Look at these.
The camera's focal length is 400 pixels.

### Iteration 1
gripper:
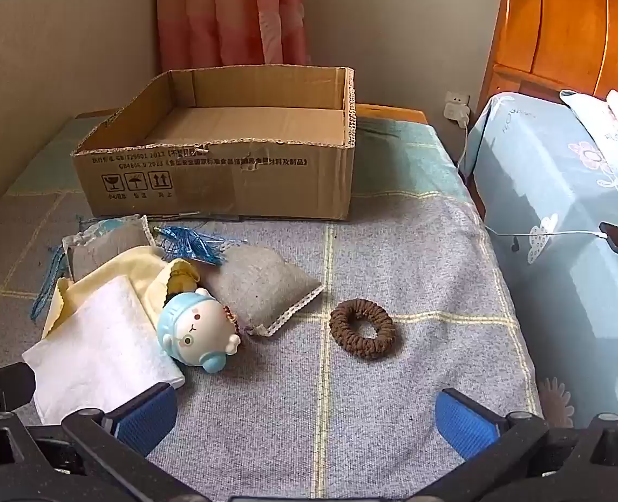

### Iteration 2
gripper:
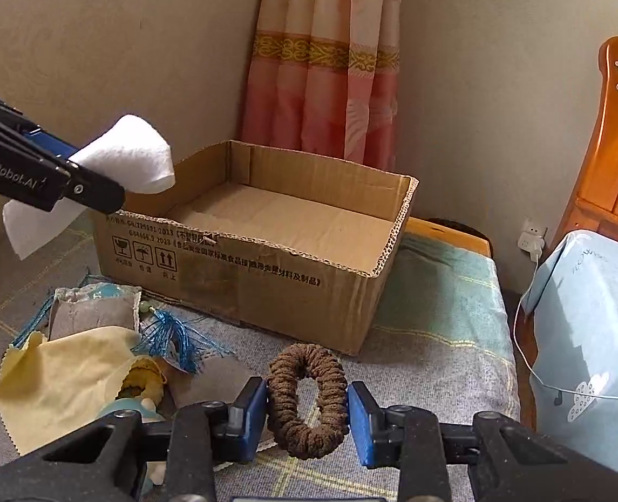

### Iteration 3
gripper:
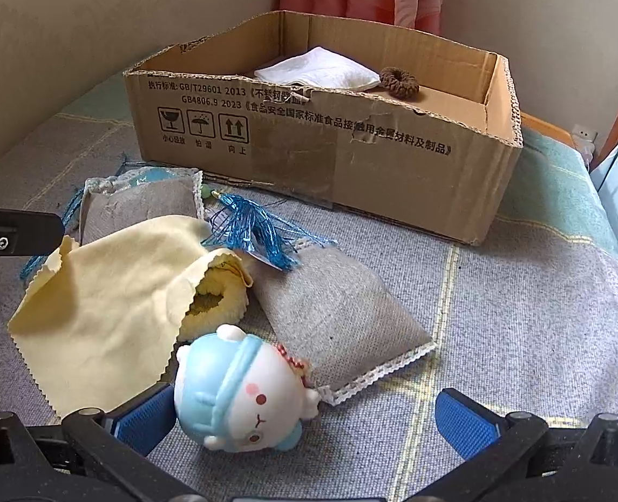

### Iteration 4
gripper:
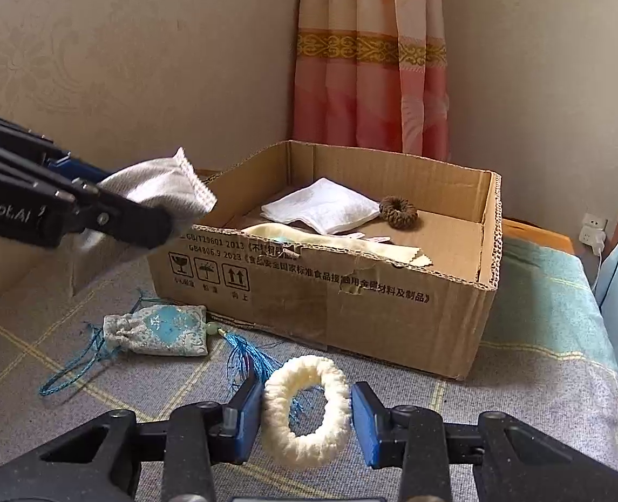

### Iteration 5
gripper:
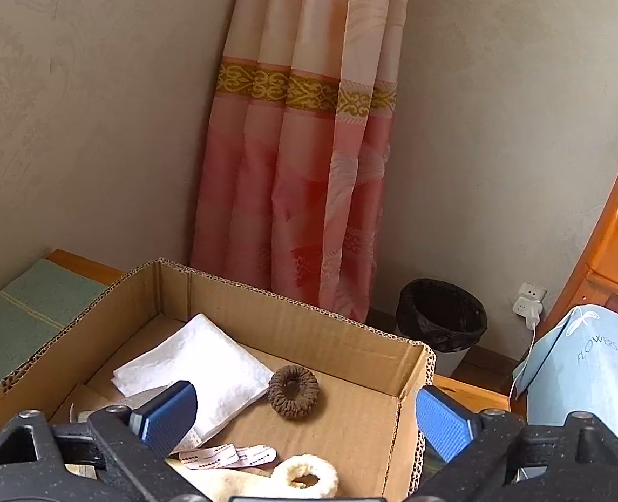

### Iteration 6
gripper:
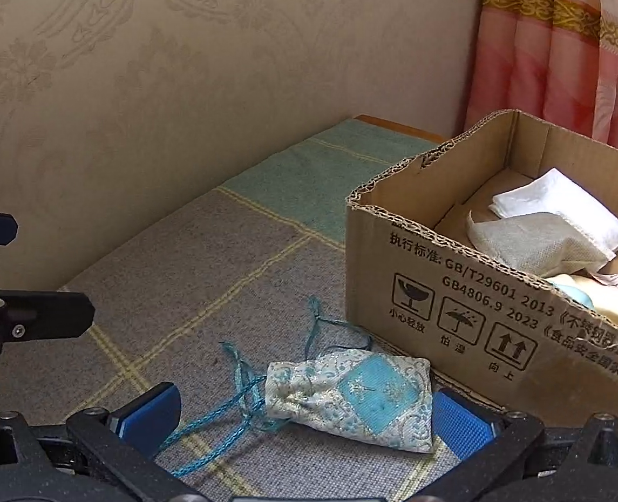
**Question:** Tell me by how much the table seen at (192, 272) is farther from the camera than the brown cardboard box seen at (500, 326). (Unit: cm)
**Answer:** Depth difference is 11.4 cm.

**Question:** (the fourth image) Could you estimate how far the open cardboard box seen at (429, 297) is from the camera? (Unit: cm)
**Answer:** That's 21.6 cm.

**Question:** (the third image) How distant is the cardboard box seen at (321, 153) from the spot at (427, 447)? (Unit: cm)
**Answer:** approx 16.5 cm

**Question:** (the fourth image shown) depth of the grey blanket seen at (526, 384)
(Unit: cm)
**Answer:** It's 23.4 cm away.

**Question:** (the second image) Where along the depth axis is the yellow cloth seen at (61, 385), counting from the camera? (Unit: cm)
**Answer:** About 22.8 cm.

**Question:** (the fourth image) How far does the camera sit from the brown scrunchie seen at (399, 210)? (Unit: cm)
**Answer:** I'd say 41.7 cm.

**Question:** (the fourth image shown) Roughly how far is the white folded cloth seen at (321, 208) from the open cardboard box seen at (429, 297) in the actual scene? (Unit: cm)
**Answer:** I get 20.3 cm.

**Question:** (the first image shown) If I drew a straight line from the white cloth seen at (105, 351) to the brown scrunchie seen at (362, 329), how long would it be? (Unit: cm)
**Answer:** It comes to 17.9 cm.

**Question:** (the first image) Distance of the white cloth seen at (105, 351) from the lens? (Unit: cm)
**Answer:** Roughly 23.9 cm.

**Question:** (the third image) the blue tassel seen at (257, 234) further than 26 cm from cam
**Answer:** no

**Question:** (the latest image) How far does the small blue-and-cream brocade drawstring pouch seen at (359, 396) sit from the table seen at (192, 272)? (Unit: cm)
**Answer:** Roughly 14.6 cm in a straight line.

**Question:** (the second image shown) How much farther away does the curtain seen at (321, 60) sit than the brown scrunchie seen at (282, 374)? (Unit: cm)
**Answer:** by 68.9 cm

